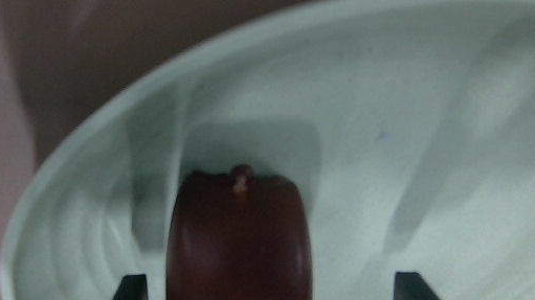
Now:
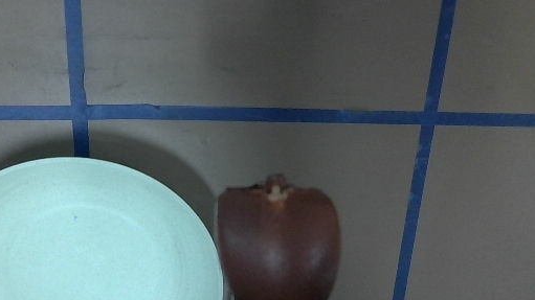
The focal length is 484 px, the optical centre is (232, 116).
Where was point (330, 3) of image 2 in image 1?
out of view
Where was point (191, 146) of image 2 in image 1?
out of view
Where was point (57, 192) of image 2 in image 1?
[369, 74]
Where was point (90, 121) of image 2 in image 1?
out of view
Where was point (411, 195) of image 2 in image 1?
out of view
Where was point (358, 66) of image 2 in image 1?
out of view
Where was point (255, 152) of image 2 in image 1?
out of view
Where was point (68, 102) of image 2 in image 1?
out of view
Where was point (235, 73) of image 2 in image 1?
out of view
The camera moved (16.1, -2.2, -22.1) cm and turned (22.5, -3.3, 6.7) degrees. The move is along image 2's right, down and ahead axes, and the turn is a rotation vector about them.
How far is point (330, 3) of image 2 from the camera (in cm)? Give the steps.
Same point in image 1: out of view, so can't triangulate
Estimated depth: about 31.3 cm
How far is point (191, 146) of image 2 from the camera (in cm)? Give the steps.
Same point in image 1: out of view, so can't triangulate
Estimated depth: about 33.3 cm
